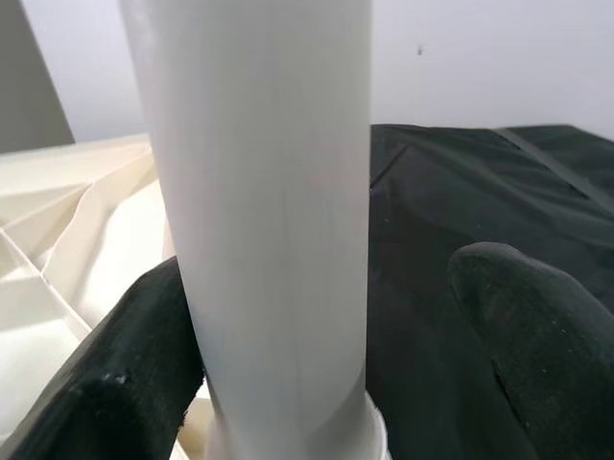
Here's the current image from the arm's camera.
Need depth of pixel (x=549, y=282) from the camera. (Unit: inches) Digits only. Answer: 2.8
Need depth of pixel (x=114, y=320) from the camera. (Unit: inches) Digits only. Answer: 2.6
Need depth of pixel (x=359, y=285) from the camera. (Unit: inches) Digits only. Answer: 2.7
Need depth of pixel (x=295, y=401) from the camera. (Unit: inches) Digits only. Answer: 2.8
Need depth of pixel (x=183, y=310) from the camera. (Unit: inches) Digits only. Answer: 2.8
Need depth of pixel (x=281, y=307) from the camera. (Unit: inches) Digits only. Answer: 2.5
